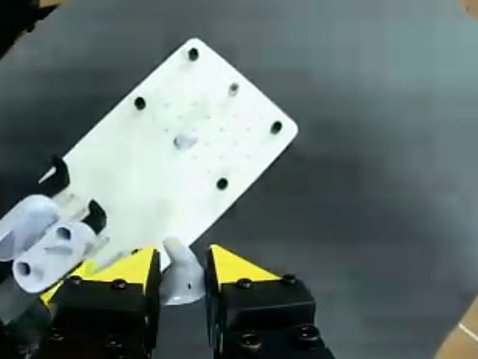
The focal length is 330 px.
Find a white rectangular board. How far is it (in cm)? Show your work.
Pixel: (158, 189)
Edges: (112, 111), (218, 217)
Size in pixels = sqrt((218 - 112)^2 + (217 - 111)^2) = 150 px
Actual size ≈ 15.9 cm
Depth = focal length * actual size / size in pixels = 330 * 15.9 / 150 = 35.0 cm
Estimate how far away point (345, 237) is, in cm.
30.3
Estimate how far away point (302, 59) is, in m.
0.360
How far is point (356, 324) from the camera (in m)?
0.276
